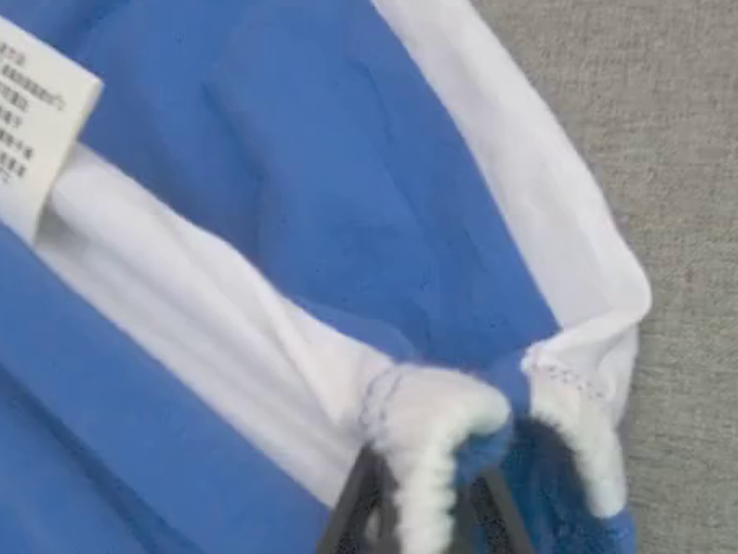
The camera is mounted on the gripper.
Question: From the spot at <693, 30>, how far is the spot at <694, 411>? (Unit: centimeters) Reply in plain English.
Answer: A straight line from the spot at <693, 30> to the spot at <694, 411> would be 8.0cm long.

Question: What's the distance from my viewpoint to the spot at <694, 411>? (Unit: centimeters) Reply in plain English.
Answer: The photo places the spot at <694, 411> at a depth of 13.9cm.

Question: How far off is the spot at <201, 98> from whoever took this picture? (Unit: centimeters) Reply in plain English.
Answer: The z-distance from the camera to the spot at <201, 98> is 20.8cm.

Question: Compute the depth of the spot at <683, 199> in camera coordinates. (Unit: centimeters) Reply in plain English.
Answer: The distance between the lens and the spot at <683, 199> is 15.5cm.

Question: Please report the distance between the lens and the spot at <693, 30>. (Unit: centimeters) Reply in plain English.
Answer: The distance between the camera and the spot at <693, 30> comes out to 16.9cm.

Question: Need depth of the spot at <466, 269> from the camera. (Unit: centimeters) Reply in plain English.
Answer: The distance from the camera to the spot at <466, 269> is 15.8cm.

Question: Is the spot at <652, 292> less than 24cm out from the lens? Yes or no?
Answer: yes

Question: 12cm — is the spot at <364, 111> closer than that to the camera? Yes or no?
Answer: no

